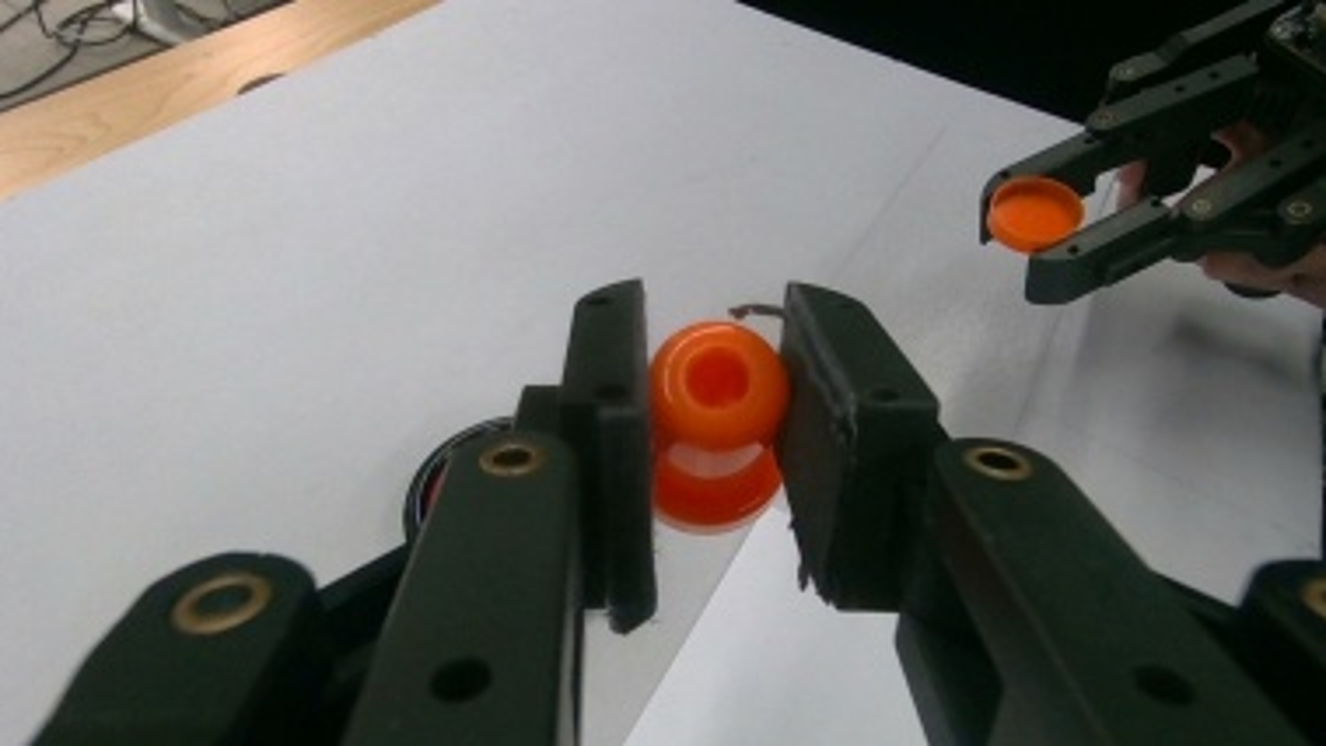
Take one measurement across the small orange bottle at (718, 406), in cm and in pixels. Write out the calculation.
Physical size ≈ 3.0 cm
Endpoints: (718, 323), (718, 530)
Size in the image = 530 − 323 = 207 px
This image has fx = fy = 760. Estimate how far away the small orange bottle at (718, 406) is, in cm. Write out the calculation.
Depth = focal length × physical size ÷ size in the image = 760 × 3.0 ÷ 207 = 11.0 cm
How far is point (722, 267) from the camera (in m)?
0.33
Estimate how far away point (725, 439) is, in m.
0.10
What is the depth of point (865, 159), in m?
0.40
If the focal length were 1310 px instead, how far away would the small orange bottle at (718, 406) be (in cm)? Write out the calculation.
Depth = focal length × physical size ÷ size in the image = 1310 × 3.0 ÷ 207 = 19.0 cm
